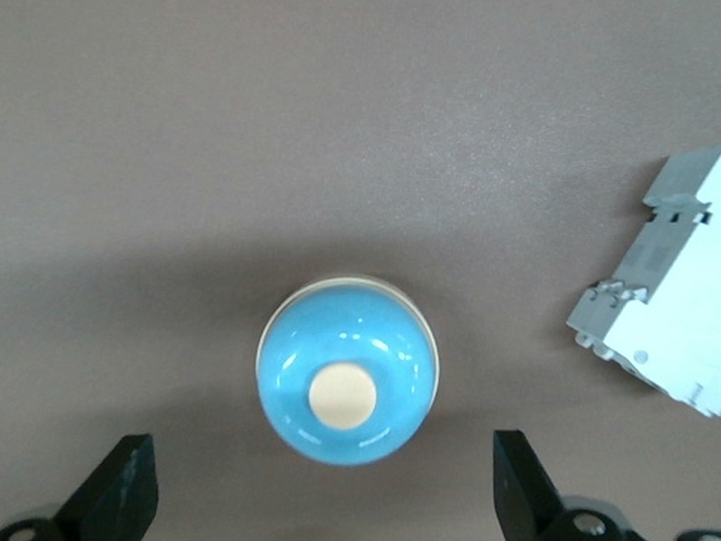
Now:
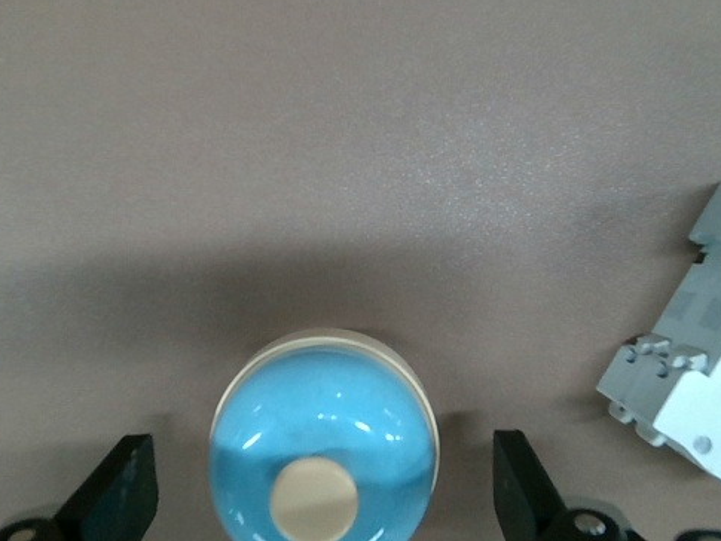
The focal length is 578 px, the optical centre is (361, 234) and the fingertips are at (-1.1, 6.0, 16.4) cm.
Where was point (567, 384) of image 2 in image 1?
[542, 319]
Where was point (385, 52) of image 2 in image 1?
[397, 49]
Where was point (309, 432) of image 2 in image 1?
[339, 345]
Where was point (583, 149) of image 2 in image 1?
[558, 129]
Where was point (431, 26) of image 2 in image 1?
[435, 27]
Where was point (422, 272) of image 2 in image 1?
[426, 228]
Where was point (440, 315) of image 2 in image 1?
[440, 263]
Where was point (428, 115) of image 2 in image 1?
[432, 100]
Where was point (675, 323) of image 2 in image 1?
[629, 268]
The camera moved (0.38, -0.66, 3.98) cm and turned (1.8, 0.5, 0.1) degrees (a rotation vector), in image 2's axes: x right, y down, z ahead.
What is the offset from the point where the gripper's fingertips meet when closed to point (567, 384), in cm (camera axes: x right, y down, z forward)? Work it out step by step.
Same point in image 1: (542, 319)
Lens distortion: small
Corrected for the turn = (542, 319) rotated by (-1.8, -0.5, -0.1) degrees = (538, 337)
Shift in y = 337 - 384 = -47 px
Pixels from centre = 337 - 234 = 103 px
Depth = (focal length · move down - pixels from centre · move ahead) / shift = (578 · (-0.66) - 103 · 3.98) / (-47) = (-381.48 - 409.94) / (-47) = -791.42 / (-47) = 16.8 cm
Right of the camera = (x - centre x) · depth / focal length = (567 - 361) · 16.8 / 578 = 6.0 cm
Down from the camera = (y - centre y) · depth / focal length = (384 - 234) · 16.8 / 578 = 4.4 cm
From the fingertips = (right, down, depth) - fingertips = (6.0, 4.4, 16.8) - (-1.1, 6.0, 16.4) = (7.1, -1.6, 0.4) cm
Between the fingers? no
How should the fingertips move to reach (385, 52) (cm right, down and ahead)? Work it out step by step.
Same point in image 1: (397, 49)
Lens distortion: small
Corrected for the turn = (397, 49) rotated by (-1.8, -0.5, -0.1) degrees = (391, 69)
Shift in y = 69 - 52 = 17 px
Pixels from centre = 69 - 234 = -165 px
Depth = (focal length · move down - pixels from centre · move ahead) / shift = (578 · (-0.66) - (-165) · 3.98) / 17 = (-381.48 - (-656.7)) / 17 = 275.22 / 17 = 16.2 cm
Right of the camera = (x - centre x) · depth / focal length = (385 - 361) · 16.2 / 578 = 0.7 cm
Down from the camera = (y - centre y) · depth / focal length = (52 - 234) · 16.2 / 578 = -5.1 cm
From the fingertips = (right, down, depth) - fingertips = (0.7, -5.1, 16.2) - (-1.1, 6.0, 16.4) = (1.8, -11.1, -0.2) cm
Between the fingers? no
